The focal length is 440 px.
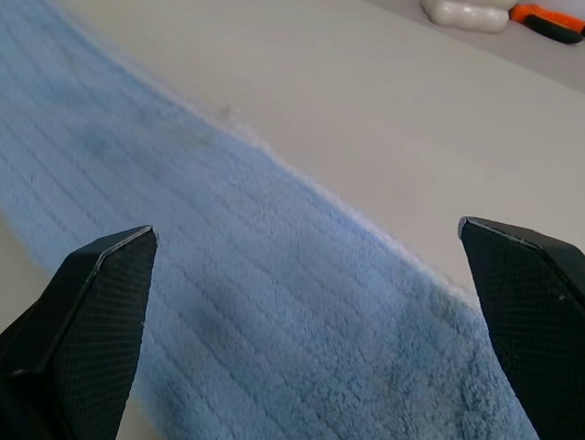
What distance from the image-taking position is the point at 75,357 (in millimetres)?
61

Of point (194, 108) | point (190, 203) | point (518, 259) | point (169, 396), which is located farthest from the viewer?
point (194, 108)

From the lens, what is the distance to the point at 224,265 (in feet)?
0.522

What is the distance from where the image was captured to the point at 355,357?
0.461 feet

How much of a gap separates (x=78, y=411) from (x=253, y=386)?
0.242 ft

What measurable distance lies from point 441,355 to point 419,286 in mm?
30

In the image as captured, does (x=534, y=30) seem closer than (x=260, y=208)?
No

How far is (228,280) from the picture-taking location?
0.154 metres

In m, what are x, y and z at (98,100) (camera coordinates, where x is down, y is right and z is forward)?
(-0.066, -0.107, 0.234)

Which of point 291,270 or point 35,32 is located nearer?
point 291,270

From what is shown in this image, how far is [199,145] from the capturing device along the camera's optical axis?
0.221 metres

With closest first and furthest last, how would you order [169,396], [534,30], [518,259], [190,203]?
[518,259] < [169,396] < [190,203] < [534,30]

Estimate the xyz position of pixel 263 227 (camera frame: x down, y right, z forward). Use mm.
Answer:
(3, -12, 178)

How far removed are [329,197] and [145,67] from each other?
165 mm

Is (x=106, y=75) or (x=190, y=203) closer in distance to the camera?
(x=190, y=203)

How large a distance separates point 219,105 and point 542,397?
22.6cm

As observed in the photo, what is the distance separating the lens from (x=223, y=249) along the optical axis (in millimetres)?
165

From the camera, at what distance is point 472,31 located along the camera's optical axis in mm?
476

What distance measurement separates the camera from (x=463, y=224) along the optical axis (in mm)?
104

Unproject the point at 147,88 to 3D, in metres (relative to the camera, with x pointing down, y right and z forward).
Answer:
(-0.080, -0.088, 0.259)

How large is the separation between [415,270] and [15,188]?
0.172m

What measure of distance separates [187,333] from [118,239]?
6.1cm

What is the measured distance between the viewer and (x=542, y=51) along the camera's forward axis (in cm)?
45.6
